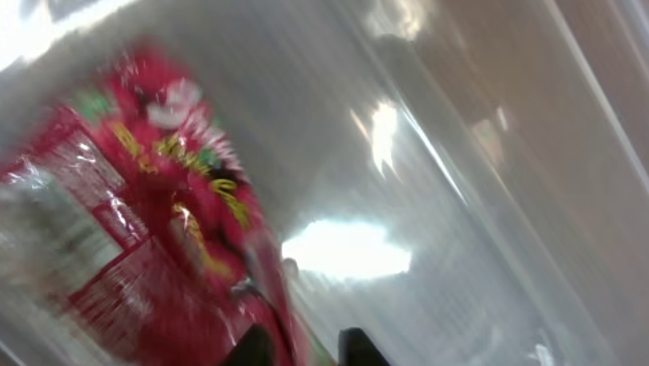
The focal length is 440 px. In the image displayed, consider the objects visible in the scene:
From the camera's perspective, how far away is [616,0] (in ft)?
0.713

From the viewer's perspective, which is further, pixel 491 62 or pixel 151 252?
pixel 491 62

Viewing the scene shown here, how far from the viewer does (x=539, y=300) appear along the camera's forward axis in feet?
0.696

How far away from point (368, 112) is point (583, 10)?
0.121 metres

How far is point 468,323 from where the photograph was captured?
20.6 cm

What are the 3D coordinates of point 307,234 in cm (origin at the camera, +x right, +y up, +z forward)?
(-0.8, -2.2, 18.4)

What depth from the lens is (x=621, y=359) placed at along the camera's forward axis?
0.763ft

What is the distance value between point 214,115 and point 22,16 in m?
0.076

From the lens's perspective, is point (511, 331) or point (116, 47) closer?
point (116, 47)

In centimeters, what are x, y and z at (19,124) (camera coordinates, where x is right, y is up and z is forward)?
(-11.2, 2.1, 15.4)

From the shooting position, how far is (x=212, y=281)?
14.8 centimetres

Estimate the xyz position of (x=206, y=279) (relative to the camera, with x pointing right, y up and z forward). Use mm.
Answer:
(-41, -33, 148)

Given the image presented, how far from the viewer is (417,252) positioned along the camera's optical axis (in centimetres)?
19.7

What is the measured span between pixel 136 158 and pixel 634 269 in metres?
0.247

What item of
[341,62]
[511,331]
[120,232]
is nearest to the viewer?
[120,232]

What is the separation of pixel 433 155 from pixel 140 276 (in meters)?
0.130

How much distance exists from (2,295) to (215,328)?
0.084 m

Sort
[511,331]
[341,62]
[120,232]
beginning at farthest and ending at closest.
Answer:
[511,331] → [341,62] → [120,232]

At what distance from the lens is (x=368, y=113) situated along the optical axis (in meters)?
0.188

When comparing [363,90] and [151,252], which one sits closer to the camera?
[151,252]

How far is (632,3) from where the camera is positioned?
0.219 meters

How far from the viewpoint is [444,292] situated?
20.2 centimetres

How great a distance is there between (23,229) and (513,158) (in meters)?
0.207
